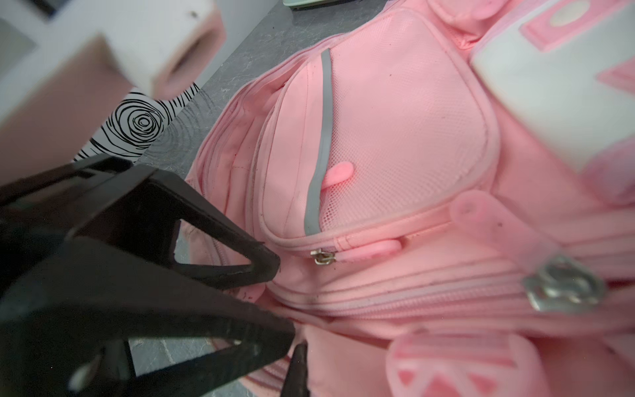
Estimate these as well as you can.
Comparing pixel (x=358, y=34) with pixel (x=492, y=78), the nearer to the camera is pixel (x=492, y=78).
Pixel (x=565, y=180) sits 3.3 inches from the camera.
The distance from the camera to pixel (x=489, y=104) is 4.3 inches.
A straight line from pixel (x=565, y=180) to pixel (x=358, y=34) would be 7.2 inches long.
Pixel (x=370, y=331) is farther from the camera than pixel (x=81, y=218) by 1.6 inches.
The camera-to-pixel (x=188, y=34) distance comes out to 2.6 inches.
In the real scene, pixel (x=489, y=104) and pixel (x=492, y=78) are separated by 0.7 inches, point to point.
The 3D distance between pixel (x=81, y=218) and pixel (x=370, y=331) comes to 4.6 inches.
